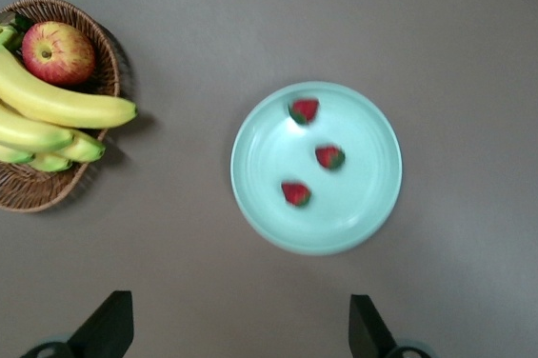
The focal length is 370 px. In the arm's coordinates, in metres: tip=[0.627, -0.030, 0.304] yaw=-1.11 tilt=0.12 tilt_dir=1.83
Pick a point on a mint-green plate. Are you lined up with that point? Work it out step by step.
Mint-green plate: pixel (353, 199)
Where the gripper would land: (285, 210)
Error right in the picture ≈ 0.084 m
Error up in the picture ≈ 0.013 m
Picture right, in the arm's axes = (cos(yaw), sin(yaw)) = (cos(-1.11), sin(-1.11)) = (0.445, -0.896)
Picture up, in the arm's axes = (-sin(yaw), cos(yaw)) = (0.896, 0.445)
Move = error right * picture right + error up * picture up = 0.084 * (0.445, -0.896) + 0.013 * (0.896, 0.445) = (0.049, -0.069) m
New position = tip + move = (0.627, -0.030) + (0.049, -0.069) = (0.676, -0.099) m
Distance to move = sqrt(0.049^2 + (-0.069)^2) = 0.085 m
Lined up (within 0.02 m)? 0.085 >= 0.02, so no
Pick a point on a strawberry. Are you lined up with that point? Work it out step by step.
Strawberry: pixel (303, 109)
Where the gripper would land: (285, 210)
Error right in the picture ≈ 0.024 m
Error up in the picture ≈ 0.120 m
Picture right, in the arm's axes = (cos(yaw), sin(yaw)) = (cos(-1.11), sin(-1.11)) = (0.445, -0.896)
Picture up, in the arm's axes = (-sin(yaw), cos(yaw)) = (0.896, 0.445)
Move = error right * picture right + error up * picture up = 0.024 * (0.445, -0.896) + 0.120 * (0.896, 0.445) = (0.118, 0.032) m
New position = tip + move = (0.627, -0.030) + (0.118, 0.032) = (0.745, 0.002) m
Distance to move = sqrt(0.118^2 + 0.032^2) = 0.122 m
Lined up (within 0.02 m)? 0.122 >= 0.02, so no
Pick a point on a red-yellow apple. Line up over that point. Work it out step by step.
Red-yellow apple: pixel (57, 52)
Where the gripper would land: (285, 210)
Error right in the picture ≈ -0.247 m
Error up in the picture ≈ 0.188 m
Picture right, in the arm's axes = (cos(yaw), sin(yaw)) = (cos(-1.11), sin(-1.11)) = (0.445, -0.896)
Picture up, in the arm's axes = (-sin(yaw), cos(yaw)) = (0.896, 0.445)
Move = error right * picture right + error up * picture up = -0.247 * (0.445, -0.896) + 0.188 * (0.896, 0.445) = (0.059, 0.305) m
New position = tip + move = (0.627, -0.030) + (0.059, 0.305) = (0.686, 0.275) m
Distance to move = sqrt(0.059^2 + 0.305^2) = 0.311 m
Lined up before moving (within 0.02 m)? 0.311 >= 0.02, so no
